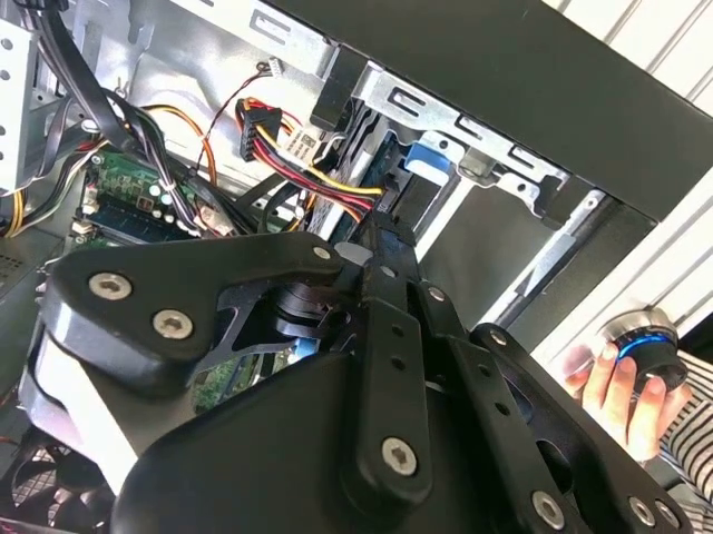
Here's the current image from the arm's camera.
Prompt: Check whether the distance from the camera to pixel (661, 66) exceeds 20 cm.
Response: Yes

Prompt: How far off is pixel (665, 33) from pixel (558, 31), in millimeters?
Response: 231 mm

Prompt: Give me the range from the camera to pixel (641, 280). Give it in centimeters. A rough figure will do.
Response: 39 cm

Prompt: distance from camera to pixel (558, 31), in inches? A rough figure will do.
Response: 5 in

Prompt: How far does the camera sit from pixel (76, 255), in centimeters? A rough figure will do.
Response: 7 cm

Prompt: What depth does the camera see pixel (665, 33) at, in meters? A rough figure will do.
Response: 0.29 m

